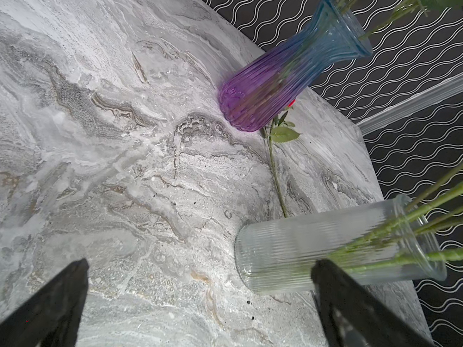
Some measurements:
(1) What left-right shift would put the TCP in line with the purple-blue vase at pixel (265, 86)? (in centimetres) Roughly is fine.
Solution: Right: 10 cm.
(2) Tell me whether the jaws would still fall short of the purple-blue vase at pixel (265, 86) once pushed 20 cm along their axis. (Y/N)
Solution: Y.
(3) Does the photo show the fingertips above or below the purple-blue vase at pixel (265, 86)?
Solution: Below.
